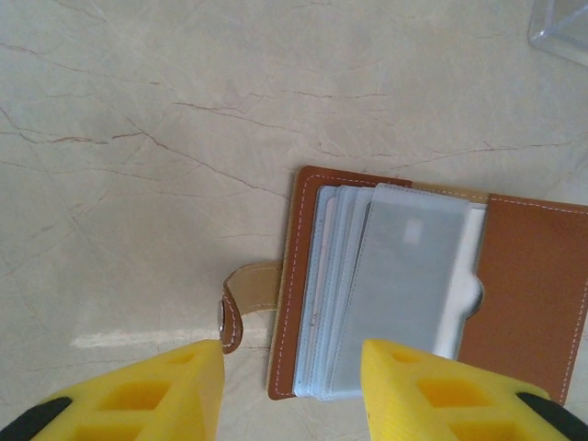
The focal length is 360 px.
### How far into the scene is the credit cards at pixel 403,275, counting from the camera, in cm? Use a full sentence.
Seen from the camera, the credit cards at pixel 403,275 lies at a depth of 15.8 cm.

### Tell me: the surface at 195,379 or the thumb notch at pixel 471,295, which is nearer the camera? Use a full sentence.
Looking at the surface at 195,379 and the thumb notch at pixel 471,295, what sits nearer the lens is the surface at 195,379.

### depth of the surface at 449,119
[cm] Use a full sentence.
Measured from the camera, the surface at 449,119 is 17.2 cm away.

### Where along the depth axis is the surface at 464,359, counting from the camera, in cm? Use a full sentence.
The distance between the lens and the surface at 464,359 is 18.3 cm.

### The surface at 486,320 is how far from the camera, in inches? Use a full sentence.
The range from the camera to the surface at 486,320 is 7.1 in.

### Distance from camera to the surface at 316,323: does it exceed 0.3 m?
No

